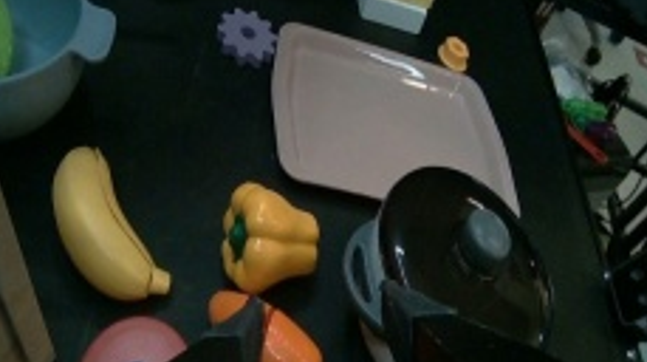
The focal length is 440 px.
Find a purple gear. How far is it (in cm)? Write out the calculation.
Position in the image: (247, 38)
Endpoints: (220, 33), (275, 42)
Apparent span = √((275 − 220)² + (42 − 33)²) = 56 px
Actual span ≈ 5.1 cm
Depth = focal length × actual span ÷ apparent span = 440 × 5.1 ÷ 56 = 40.1 cm
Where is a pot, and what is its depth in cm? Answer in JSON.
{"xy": [439, 233], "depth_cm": 25.1}
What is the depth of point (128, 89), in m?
0.35
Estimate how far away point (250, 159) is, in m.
0.35
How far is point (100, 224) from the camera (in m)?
0.26
